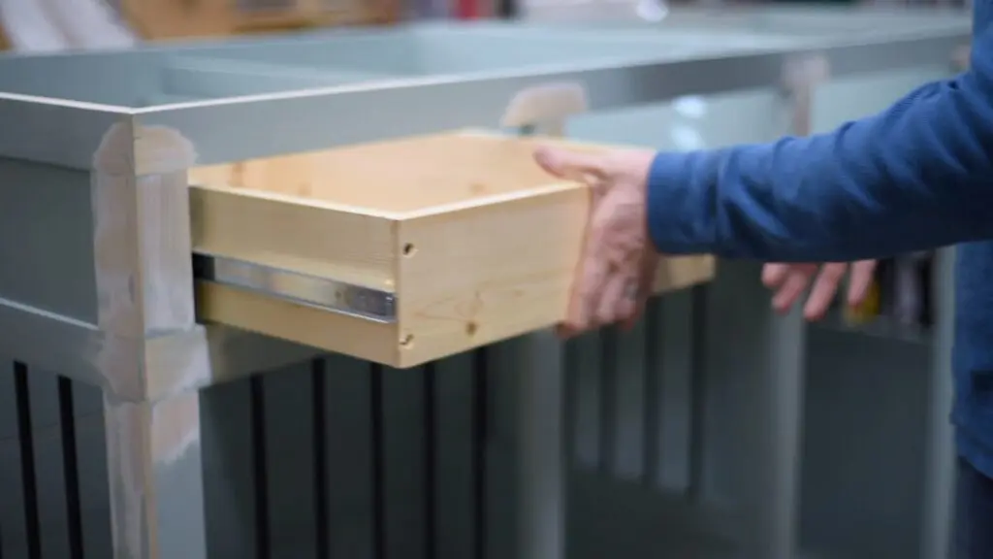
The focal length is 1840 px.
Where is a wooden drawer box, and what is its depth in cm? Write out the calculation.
Pixel: (397, 246)
Endpoints: (194, 246), (710, 258)
Apparent size = √((710 - 194)² + (258 - 246)²) = 516 px
Physical size ≈ 40.0 cm
Distance from the camera = focal length · physical size / apparent size = 1840 · 40.0 / 516 = 142.6 cm
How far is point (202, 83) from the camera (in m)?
1.897
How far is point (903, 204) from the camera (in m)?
1.343
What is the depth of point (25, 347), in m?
1.502
